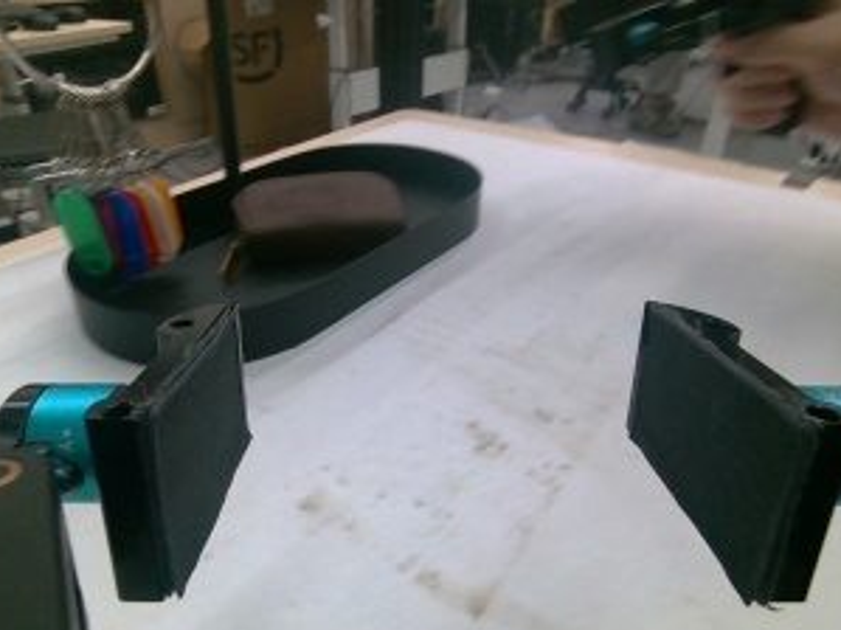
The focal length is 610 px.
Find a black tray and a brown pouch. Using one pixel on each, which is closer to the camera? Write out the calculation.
Black tray: at (291, 299), depth ≈ 29.4 cm
Brown pouch: at (313, 217), depth ≈ 37.8 cm
Compare the depths: 29.4 < 37.8
Closer to the camera: black tray
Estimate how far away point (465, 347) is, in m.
0.308
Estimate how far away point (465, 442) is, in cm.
25.0
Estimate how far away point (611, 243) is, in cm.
41.2
